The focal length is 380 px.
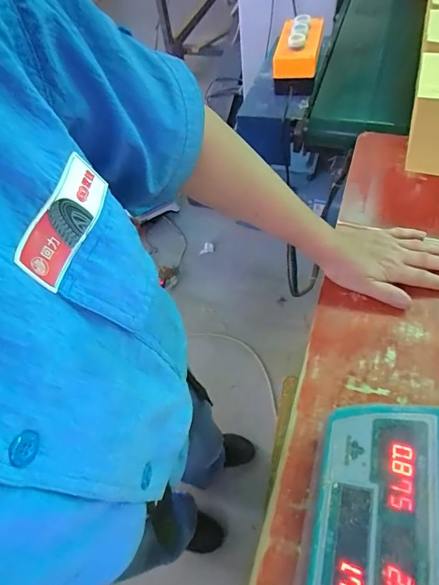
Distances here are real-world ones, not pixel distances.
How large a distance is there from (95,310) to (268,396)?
1101mm

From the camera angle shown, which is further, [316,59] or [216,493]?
[216,493]

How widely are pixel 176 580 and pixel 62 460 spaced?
43.40 inches

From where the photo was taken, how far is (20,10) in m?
0.187

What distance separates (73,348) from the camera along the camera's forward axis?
0.202m

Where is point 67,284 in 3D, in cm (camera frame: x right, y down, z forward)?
(-8.1, -0.4, 20.4)

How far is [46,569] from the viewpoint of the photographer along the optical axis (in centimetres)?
21.5

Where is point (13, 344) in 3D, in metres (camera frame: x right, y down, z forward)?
(-0.094, 0.024, 0.173)

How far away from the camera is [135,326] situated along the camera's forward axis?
239 millimetres

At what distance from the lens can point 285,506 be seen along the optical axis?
35.4 cm

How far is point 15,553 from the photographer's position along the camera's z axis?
0.193m

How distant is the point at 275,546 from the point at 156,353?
0.709 feet

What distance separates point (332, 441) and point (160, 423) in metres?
0.172

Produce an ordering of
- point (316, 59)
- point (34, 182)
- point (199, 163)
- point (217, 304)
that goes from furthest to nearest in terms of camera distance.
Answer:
point (217, 304) → point (316, 59) → point (199, 163) → point (34, 182)

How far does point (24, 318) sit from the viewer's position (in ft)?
0.580

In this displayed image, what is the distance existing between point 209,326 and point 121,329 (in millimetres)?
1159

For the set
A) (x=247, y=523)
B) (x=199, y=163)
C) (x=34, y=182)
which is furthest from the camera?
(x=247, y=523)

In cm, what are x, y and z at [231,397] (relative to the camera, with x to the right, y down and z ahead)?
(4.0, 34.3, 124.4)

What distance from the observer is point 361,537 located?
29.0 centimetres

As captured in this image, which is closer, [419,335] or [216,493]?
[419,335]

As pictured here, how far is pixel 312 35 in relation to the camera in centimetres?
63.8

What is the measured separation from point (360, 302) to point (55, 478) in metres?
0.386
